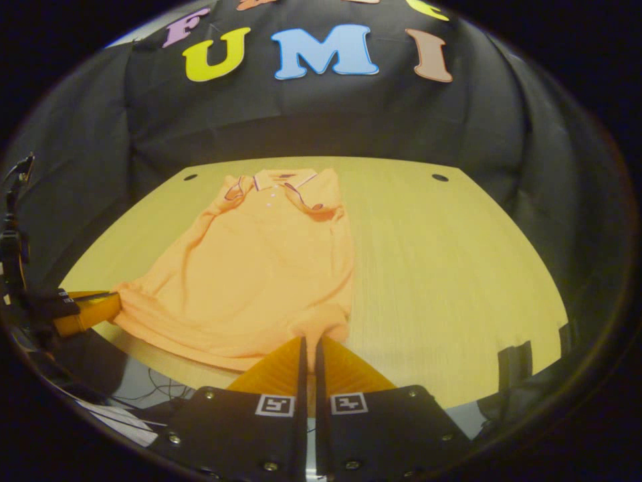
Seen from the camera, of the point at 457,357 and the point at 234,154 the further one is the point at 234,154.
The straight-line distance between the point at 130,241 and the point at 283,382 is 52.1 centimeters.
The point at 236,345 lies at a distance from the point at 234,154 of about 76.3 centimeters.
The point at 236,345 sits 19.3 centimeters from the camera.
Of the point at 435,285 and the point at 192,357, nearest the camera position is the point at 192,357.
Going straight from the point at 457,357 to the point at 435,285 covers 12.0 centimeters.
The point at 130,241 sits 35.7 centimeters from the camera.
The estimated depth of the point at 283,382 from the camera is 8.1 centimeters.
